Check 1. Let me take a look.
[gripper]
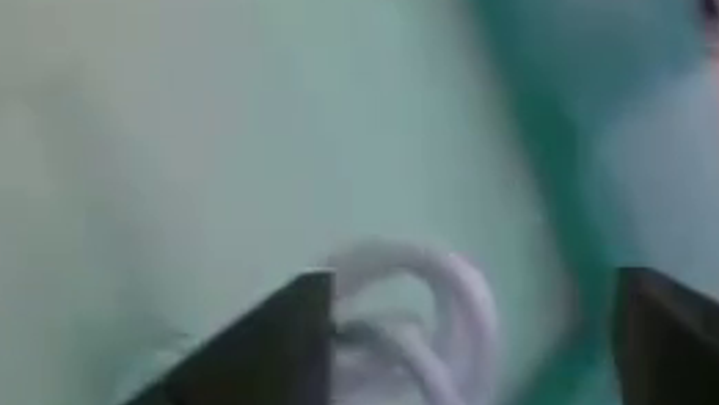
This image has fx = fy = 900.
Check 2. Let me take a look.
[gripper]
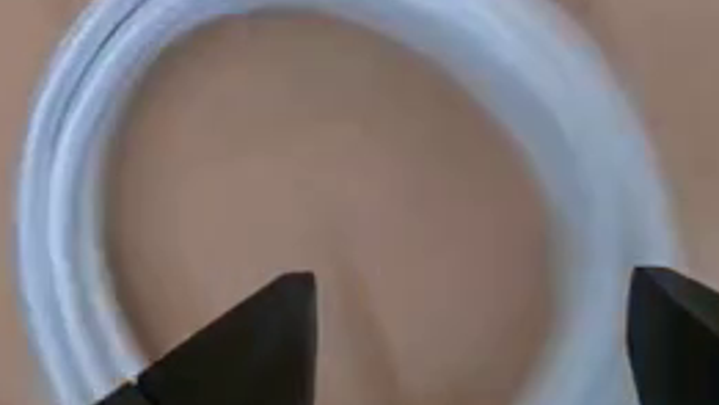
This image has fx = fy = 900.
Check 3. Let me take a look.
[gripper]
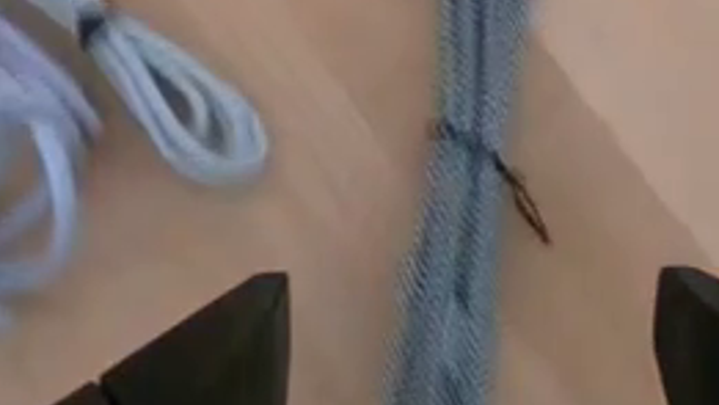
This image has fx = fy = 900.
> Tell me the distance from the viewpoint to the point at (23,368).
246 millimeters
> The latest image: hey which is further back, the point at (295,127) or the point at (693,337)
the point at (295,127)
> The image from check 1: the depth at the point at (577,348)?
272 millimeters
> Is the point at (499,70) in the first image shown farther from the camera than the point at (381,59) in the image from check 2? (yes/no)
yes
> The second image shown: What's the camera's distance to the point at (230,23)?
165 millimeters
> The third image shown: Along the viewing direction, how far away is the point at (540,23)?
220 millimeters
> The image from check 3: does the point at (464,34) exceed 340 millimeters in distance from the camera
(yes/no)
no
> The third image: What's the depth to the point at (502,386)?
224 millimeters
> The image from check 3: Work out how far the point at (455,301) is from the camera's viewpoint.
214 millimeters
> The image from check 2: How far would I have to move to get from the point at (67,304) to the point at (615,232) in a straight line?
114 millimeters
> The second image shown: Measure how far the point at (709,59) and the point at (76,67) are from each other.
118 millimeters
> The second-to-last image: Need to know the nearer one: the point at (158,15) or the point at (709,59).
the point at (709,59)
